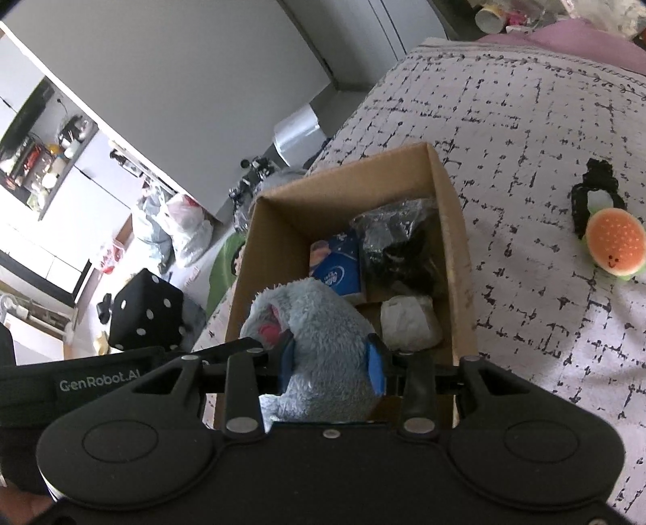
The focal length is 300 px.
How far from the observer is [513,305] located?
7.91 inches

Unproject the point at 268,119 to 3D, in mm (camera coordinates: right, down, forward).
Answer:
(-287, -670, 1245)

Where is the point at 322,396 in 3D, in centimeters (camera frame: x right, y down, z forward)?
(-0.4, 5.6, 12.0)

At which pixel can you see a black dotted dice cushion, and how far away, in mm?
(148, 311), 967 mm

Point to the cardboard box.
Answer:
[456,242]

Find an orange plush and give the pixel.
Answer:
[613,247]

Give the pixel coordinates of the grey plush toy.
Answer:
(324, 322)

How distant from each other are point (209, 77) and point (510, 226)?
122.9 cm

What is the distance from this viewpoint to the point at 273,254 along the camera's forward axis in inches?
10.15

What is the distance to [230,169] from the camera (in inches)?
48.18

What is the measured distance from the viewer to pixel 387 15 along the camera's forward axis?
2.735 ft

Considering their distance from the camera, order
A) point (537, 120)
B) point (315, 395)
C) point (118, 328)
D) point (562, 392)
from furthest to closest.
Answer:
point (118, 328)
point (537, 120)
point (562, 392)
point (315, 395)

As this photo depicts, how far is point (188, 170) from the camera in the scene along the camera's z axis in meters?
1.096

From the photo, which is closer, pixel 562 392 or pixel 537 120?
pixel 562 392

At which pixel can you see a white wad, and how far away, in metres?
(410, 322), 0.208 metres

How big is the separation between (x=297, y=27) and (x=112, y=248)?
1.895 meters

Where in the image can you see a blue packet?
[336,266]

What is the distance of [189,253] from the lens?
1258mm

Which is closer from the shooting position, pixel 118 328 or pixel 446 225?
pixel 446 225

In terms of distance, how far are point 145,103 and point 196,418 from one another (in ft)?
4.009

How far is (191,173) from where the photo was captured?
3.644 feet

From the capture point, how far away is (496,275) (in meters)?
0.220

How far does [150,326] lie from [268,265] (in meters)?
0.960
